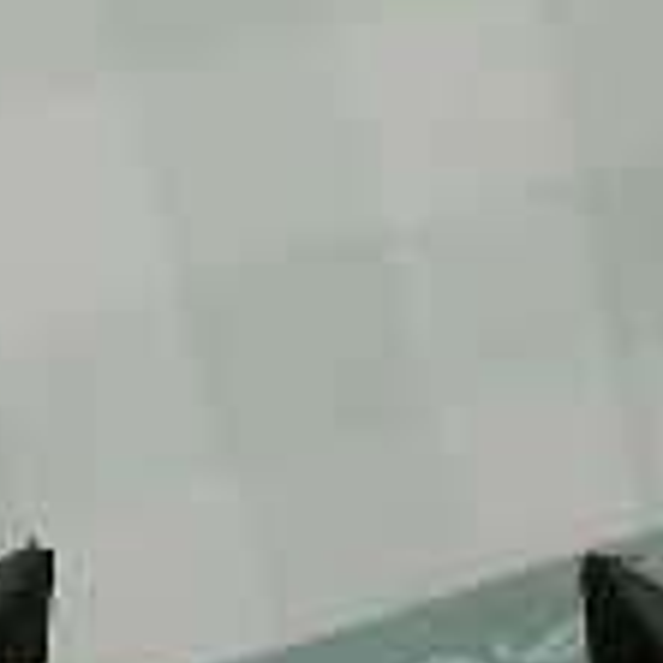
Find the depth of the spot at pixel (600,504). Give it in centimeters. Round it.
28 cm.
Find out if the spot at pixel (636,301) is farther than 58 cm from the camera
No.
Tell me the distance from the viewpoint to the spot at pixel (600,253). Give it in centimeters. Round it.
27 cm.
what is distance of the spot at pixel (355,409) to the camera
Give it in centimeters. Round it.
27 cm.
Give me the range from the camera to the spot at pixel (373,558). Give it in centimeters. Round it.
28 cm.
